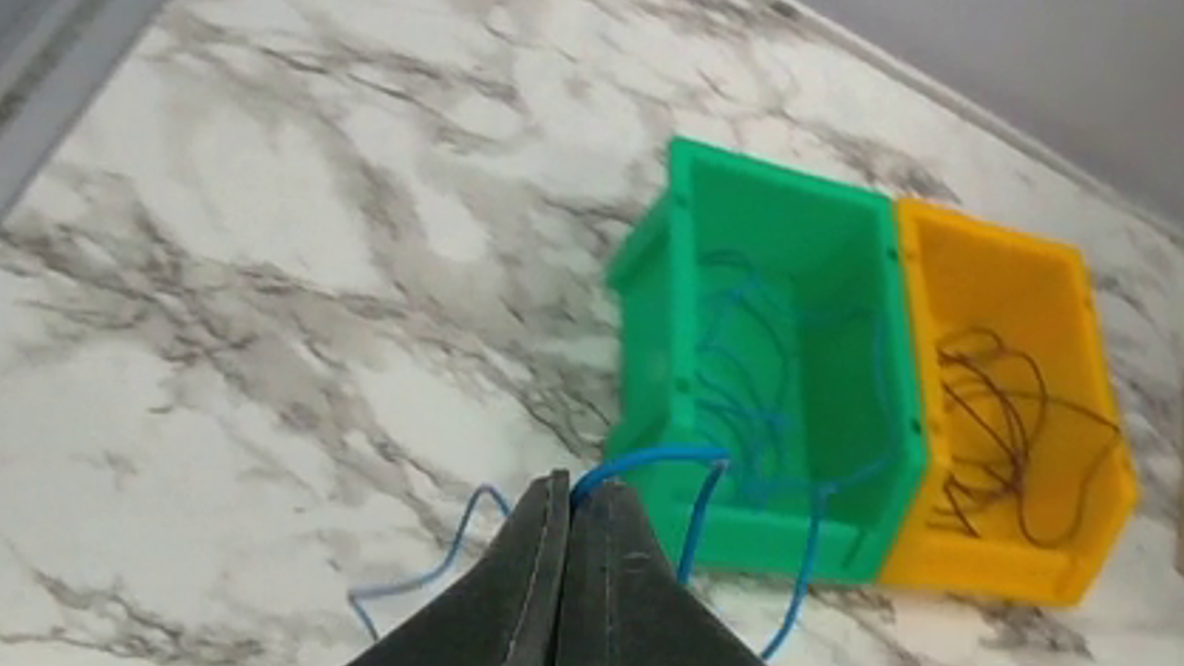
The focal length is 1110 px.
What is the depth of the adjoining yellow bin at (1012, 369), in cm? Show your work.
True size ~ 18.3 cm
Edges: (1005, 597), (1022, 232)
Size in the image = sqrt((1022 - 1005)**2 + (597 - 232)**2) = 365 px
Distance = focal length * true size / size in the image = 1110 * 18.3 / 365 = 55.7 cm
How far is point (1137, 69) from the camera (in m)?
0.69
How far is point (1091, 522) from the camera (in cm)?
52.6
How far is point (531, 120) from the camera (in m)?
0.57
